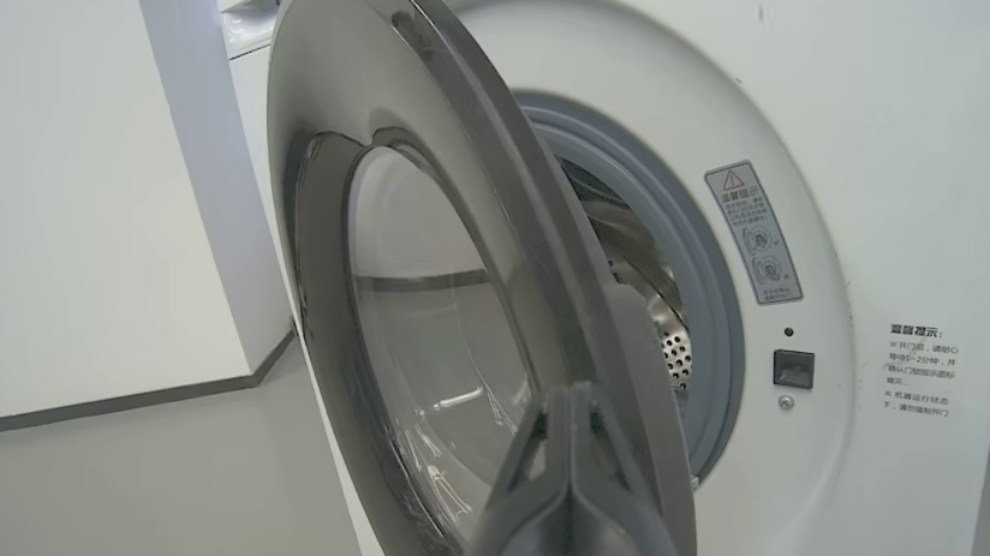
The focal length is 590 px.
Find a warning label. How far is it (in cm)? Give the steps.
Location: (734, 184)
Endpoints: (727, 167), (785, 302)
Size in pixels = √((785 - 727)² + (302 - 167)²) = 147 px
Physical size ≈ 7.9 cm
Distance = focal length × physical size / size in pixels = 590 × 7.9 / 147 = 31.7 cm
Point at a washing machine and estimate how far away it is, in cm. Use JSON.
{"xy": [649, 94], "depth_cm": 32.2}
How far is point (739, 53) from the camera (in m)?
0.277
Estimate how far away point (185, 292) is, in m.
1.506
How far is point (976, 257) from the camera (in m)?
0.250
